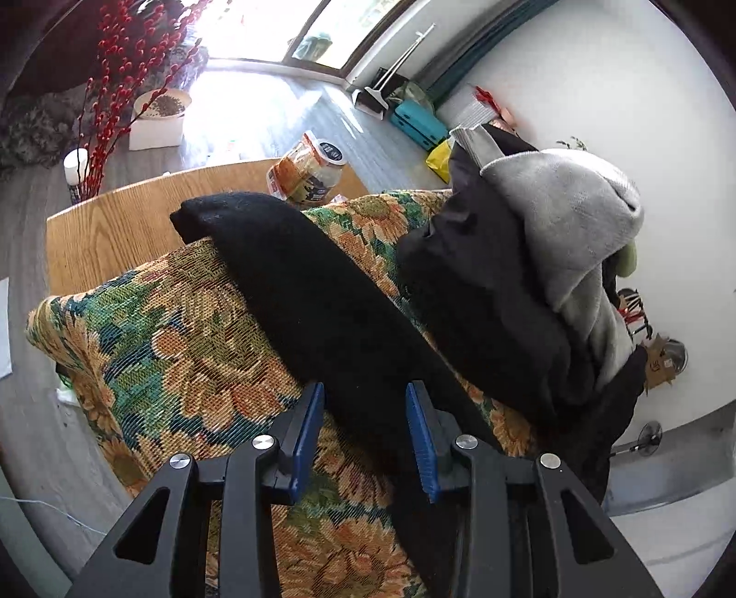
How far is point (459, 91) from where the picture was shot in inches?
74.38

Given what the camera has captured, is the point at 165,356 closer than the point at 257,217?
Yes

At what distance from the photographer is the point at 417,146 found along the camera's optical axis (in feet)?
6.864

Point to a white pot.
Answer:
(157, 120)

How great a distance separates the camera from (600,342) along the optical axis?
23.6 cm

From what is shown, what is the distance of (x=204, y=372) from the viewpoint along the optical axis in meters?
0.102

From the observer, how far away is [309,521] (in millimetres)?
100

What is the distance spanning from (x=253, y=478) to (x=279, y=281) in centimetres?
8.8

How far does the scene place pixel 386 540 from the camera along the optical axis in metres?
0.114

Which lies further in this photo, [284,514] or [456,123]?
[456,123]

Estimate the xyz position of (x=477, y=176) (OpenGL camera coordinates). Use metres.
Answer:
(0.111, 0.138, -0.241)

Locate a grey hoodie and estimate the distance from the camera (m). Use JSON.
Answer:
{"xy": [566, 216], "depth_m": 0.202}

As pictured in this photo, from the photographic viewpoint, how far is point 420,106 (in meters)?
1.910

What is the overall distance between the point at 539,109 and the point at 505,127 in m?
0.430

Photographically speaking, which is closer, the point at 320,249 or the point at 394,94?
the point at 320,249

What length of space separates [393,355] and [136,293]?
126 millimetres

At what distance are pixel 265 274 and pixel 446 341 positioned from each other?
12.1cm

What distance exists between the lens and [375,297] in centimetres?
14.1

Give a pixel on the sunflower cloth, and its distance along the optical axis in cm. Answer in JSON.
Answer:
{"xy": [193, 341], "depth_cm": 10.4}

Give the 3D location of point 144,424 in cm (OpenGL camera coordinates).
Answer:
(-8.6, -4.3, -7.9)
